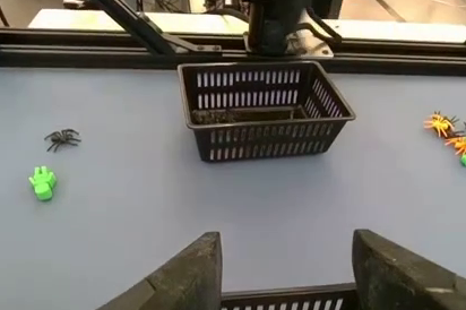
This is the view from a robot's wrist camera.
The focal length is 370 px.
Prompt: From the tips of the fingers, how far forward along the approach axis is the dark slotted basket at (267, 108), in centimeters? Tell me briefly.
Response: 33.5 cm along the approach axis.

Prompt: From the tips of the fingers, how far is it to the orange spider at (440, 122), in centimeters? Tell me briefly.
Response: Something like 39.5 cm.

